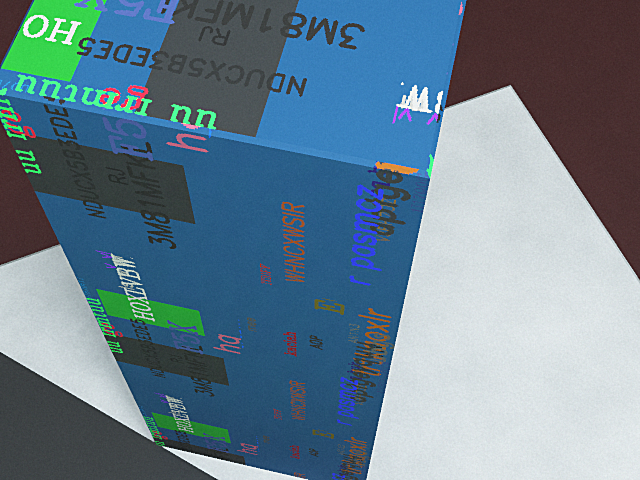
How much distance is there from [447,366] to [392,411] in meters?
0.027

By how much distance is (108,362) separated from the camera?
344mm

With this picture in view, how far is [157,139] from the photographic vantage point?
0.508 ft

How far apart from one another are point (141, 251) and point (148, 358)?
6.4 cm

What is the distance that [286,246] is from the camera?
17.7cm

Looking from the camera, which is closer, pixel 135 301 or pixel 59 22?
pixel 59 22

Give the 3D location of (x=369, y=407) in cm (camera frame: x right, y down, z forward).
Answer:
(1.3, 4.3, 24.4)

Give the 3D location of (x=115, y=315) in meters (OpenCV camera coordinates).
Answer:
(-0.049, 0.018, 0.228)

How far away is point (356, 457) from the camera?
286 millimetres

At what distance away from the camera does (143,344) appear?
9.51 inches

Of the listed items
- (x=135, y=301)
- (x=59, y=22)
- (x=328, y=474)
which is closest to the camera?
(x=59, y=22)

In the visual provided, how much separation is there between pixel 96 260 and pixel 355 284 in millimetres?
58

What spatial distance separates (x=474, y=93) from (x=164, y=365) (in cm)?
118.9

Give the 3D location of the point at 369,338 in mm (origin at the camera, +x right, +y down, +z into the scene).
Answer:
(11, 21, 206)

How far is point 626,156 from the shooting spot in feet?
4.374

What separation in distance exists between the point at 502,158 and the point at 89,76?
26.1 centimetres

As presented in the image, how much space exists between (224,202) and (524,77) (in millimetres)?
1294

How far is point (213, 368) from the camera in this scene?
245mm

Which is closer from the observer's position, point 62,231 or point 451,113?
point 62,231

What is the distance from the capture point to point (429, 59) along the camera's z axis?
0.516ft

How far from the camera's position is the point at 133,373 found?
0.264 m

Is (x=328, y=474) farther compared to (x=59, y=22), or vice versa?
(x=328, y=474)

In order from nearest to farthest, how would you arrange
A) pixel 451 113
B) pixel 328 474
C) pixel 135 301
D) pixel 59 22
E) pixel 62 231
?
pixel 59 22 < pixel 62 231 < pixel 135 301 < pixel 328 474 < pixel 451 113
